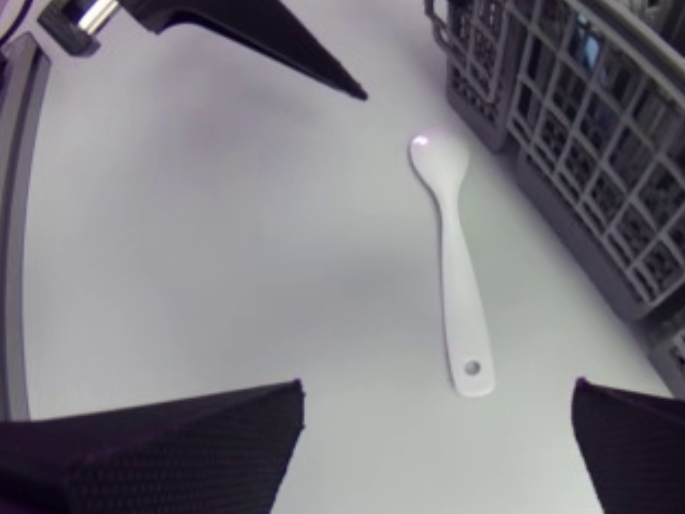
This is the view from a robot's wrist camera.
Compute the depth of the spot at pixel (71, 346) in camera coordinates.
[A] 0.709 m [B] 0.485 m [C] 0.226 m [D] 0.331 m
C
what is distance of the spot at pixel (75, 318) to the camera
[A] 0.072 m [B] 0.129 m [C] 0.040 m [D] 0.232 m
D
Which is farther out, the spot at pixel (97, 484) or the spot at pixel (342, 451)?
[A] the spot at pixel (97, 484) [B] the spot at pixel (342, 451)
B
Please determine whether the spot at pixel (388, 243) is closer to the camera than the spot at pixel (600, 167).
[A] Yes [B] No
B
